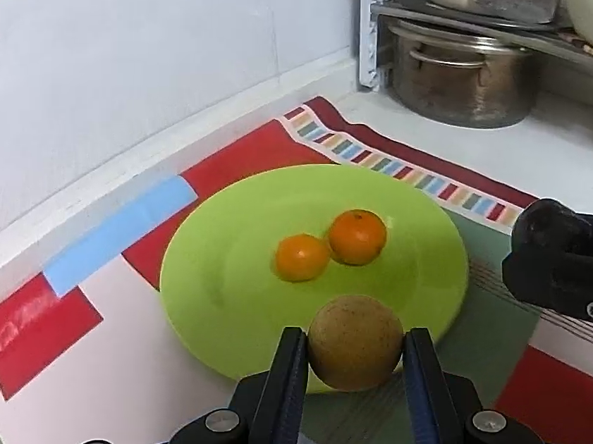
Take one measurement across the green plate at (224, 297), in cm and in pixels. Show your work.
True size ≈ 22.1 cm
Opposite edges: (161, 292), (459, 234)
Size in the image = √((459 − 161)² + (292 − 234)²) = 304 px
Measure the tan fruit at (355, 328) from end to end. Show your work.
True size ≈ 2.6 cm
Opposite edges: (355, 295), (355, 390)
Size in the image = 390 − 295 = 95 px
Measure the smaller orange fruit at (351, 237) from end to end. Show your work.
True size ≈ 4.2 cm
Opposite edges: (328, 237), (386, 237)
Size in the image = 386 − 328 = 58 px
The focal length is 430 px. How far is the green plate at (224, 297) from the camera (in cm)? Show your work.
Depth = focal length × true size ÷ size in the image = 430 × 22.1 ÷ 304 = 31.3 cm
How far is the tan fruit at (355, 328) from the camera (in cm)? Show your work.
Depth = focal length × true size ÷ size in the image = 430 × 2.6 ÷ 95 = 11.8 cm
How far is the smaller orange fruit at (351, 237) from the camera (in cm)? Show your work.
Depth = focal length × true size ÷ size in the image = 430 × 4.2 ÷ 58 = 31.1 cm
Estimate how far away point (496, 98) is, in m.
0.46
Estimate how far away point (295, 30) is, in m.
0.45
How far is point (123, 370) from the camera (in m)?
0.25
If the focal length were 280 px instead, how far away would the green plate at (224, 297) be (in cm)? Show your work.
Depth = focal length × true size ÷ size in the image = 280 × 22.1 ÷ 304 = 20.4 cm
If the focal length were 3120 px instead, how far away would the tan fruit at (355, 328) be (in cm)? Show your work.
Depth = focal length × true size ÷ size in the image = 3120 × 2.6 ÷ 95 = 85.4 cm
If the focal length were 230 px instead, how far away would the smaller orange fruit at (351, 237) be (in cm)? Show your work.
Depth = focal length × true size ÷ size in the image = 230 × 4.2 ÷ 58 = 16.7 cm
